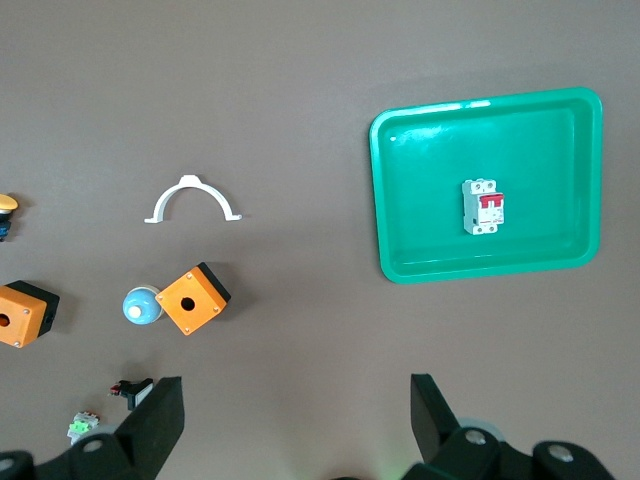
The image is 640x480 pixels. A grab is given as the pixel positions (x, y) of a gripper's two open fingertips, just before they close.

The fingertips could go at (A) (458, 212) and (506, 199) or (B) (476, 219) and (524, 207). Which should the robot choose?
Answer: A

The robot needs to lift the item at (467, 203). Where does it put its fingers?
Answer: [[457, 202], [507, 212]]

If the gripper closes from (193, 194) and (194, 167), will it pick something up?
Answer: Yes

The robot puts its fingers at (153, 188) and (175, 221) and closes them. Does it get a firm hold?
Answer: No

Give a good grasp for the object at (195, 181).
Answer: [[192, 169], [195, 194]]

